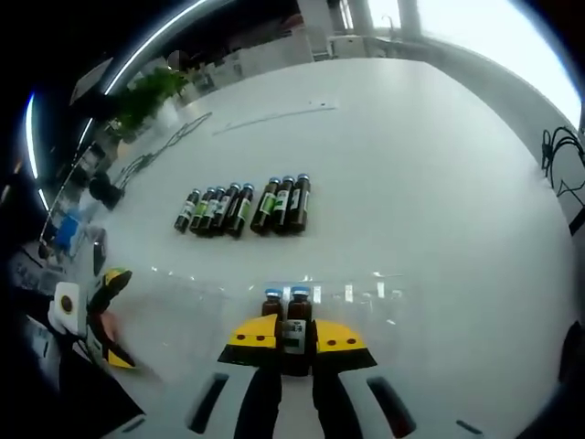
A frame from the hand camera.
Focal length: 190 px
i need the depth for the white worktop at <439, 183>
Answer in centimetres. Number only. 18.1
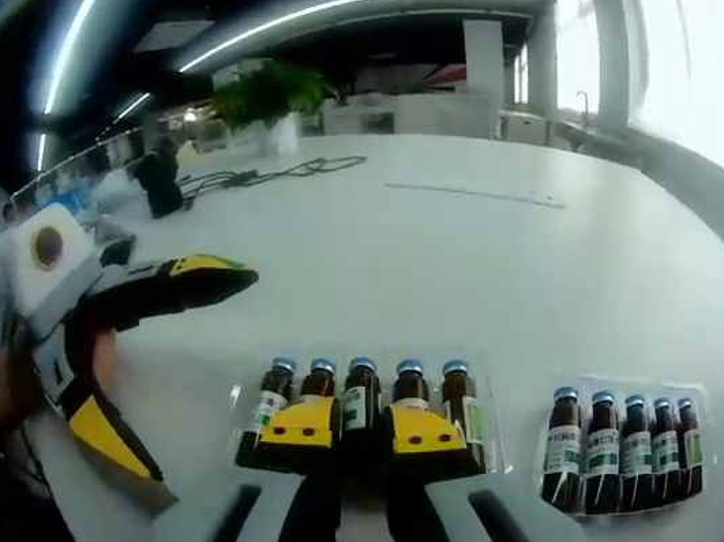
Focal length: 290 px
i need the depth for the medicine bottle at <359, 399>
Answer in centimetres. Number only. 10.8
